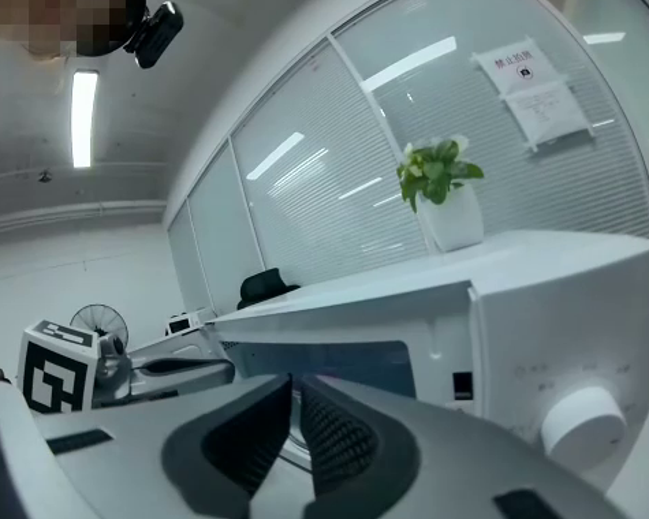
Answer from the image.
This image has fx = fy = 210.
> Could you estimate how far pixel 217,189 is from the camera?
Approx. 166.4cm
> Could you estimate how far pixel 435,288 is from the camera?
Approx. 10.9cm
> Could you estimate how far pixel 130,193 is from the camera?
Approx. 228.4cm
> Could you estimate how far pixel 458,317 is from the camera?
Approx. 10.4cm
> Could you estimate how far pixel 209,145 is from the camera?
Approx. 163.4cm
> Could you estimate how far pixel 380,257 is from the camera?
Approx. 98.1cm
